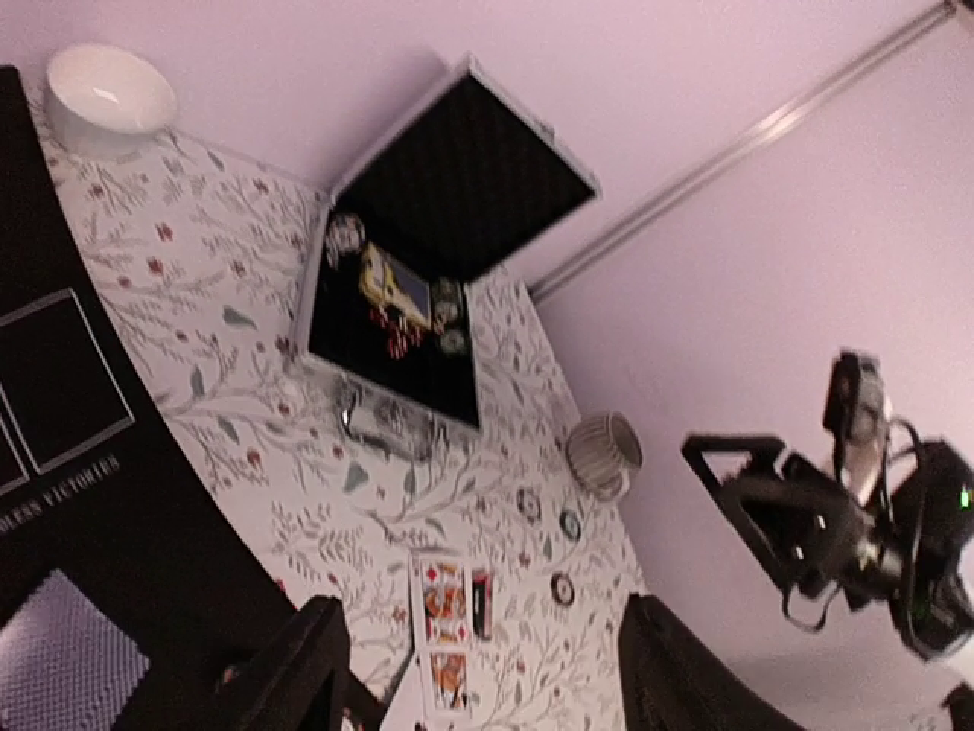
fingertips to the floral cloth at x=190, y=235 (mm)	415
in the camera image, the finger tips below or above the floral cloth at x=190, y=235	below
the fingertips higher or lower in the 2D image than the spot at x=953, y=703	higher
